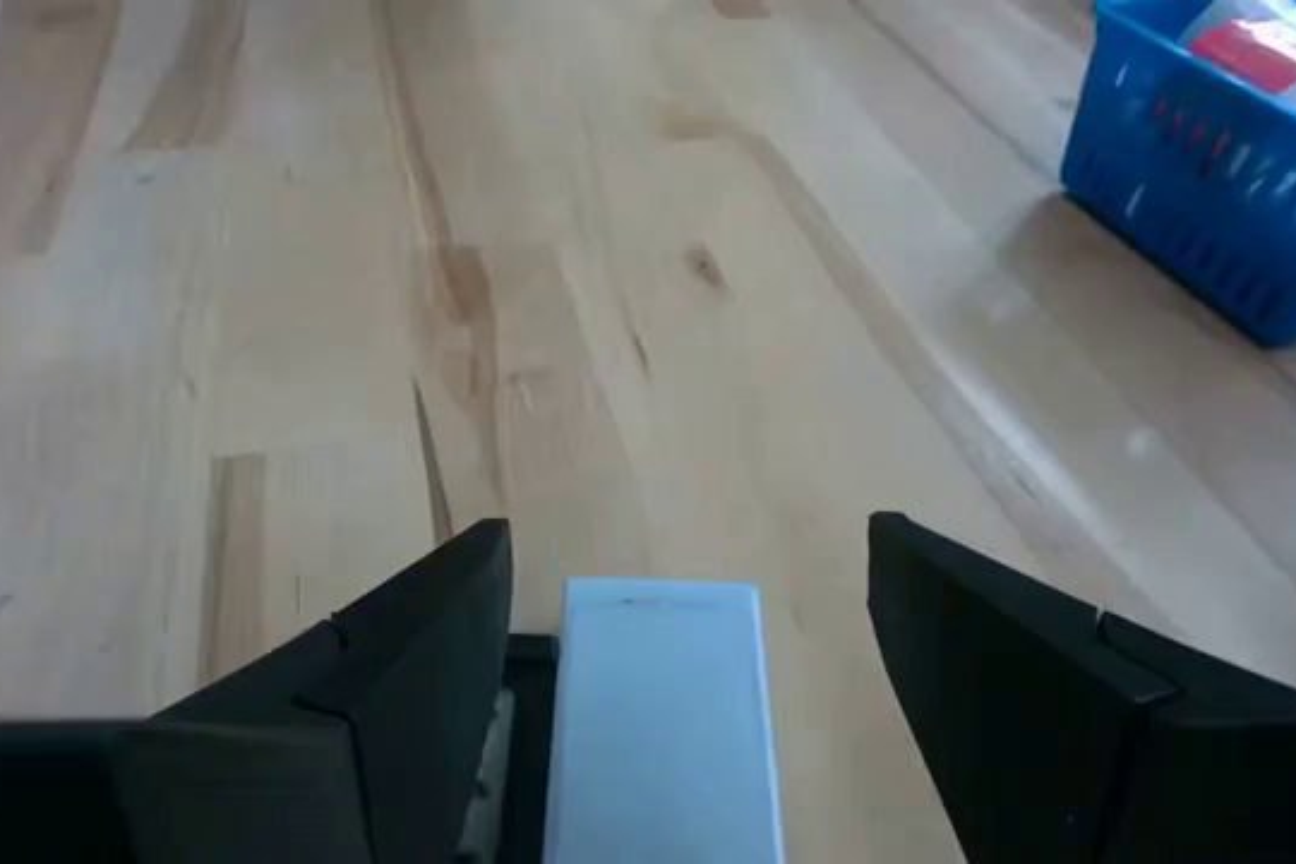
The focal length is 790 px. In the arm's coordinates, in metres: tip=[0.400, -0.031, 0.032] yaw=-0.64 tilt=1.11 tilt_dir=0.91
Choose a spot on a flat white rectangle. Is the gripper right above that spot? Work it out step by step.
Flat white rectangle: at (661, 721)
Going straight down, the gripper lands at: (689, 662)
Gap right in the picture ≈ -0.005 m
Gap up in the picture ≈ -0.010 m
Picture right, in the arm's axes = (cos(yaw), sin(yaw)) = (cos(-0.64), sin(-0.64)) = (0.802, -0.597)
Picture up, in the arm's axes = (-sin(yaw), cos(yaw)) = (0.597, 0.802)
Move = gap right · picture right + gap up · picture up = -0.005 · (0.802, -0.597) + (-0.010) · (0.597, 0.802) = (-0.010, -0.005) m
Target = tip + move = (0.400, -0.031) + (-0.010, -0.005) = (0.390, -0.036) m
Distance to move = √((-0.010)² + (-0.005)²) = 0.011 m
Lined up (within 0.02 m)? 0.011 < 0.02, so yes
